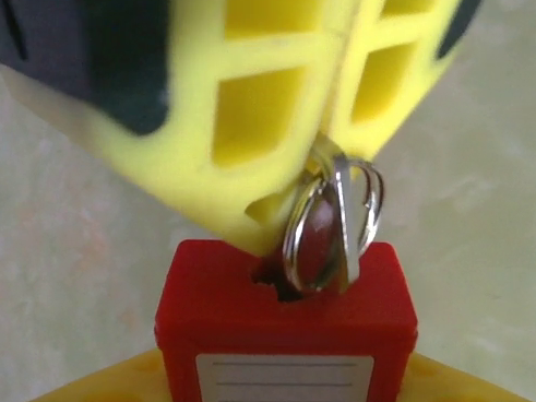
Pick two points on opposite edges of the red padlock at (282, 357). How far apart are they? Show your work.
Real size ≈ 3.6 cm
Edges: (163, 356), (407, 359)
Size in the image = √((407 − 163)² + (359 − 356)²) = 244 px
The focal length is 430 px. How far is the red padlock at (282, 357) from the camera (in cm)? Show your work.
Depth = focal length × real size ÷ size in the image = 430 × 3.6 ÷ 244 = 6.3 cm
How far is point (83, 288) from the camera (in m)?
0.259
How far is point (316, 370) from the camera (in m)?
0.063
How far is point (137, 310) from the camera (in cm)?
23.7
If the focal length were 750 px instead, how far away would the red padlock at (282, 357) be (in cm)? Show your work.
Depth = focal length × real size ÷ size in the image = 750 × 3.6 ÷ 244 = 11.1 cm
